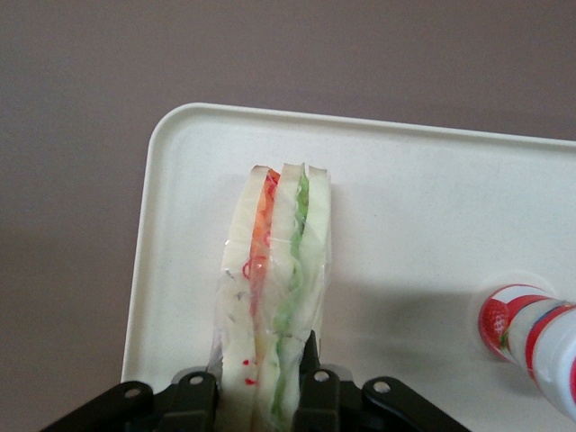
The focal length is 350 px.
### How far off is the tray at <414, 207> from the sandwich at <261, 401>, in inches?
roughly 6.3 in

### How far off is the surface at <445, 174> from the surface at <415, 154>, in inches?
roughly 0.9 in

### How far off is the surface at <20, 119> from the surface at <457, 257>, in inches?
roughly 12.9 in

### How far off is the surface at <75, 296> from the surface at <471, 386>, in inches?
roughly 11.1 in

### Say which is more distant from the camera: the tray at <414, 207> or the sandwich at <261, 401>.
the tray

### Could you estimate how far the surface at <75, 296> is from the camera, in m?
Maybe 0.255 m.

